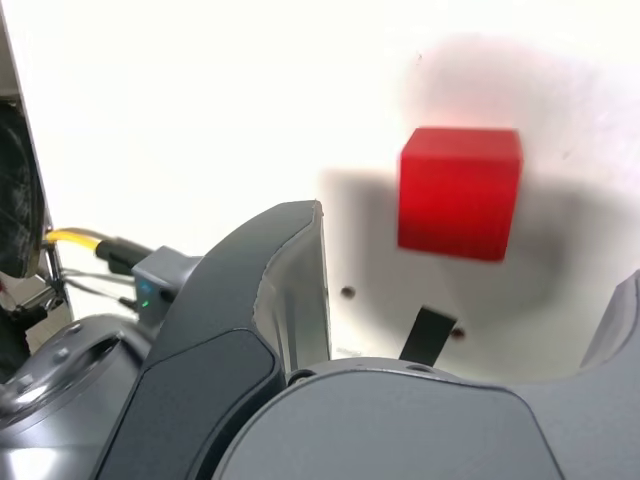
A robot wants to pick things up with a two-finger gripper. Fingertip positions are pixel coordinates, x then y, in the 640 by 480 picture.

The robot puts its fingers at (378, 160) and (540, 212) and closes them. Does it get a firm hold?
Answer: Yes

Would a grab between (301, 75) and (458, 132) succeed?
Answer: No

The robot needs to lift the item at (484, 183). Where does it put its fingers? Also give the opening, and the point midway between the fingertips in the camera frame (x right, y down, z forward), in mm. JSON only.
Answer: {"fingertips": [[384, 173], [539, 187]], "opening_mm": 62, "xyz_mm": [59, -25, 163]}

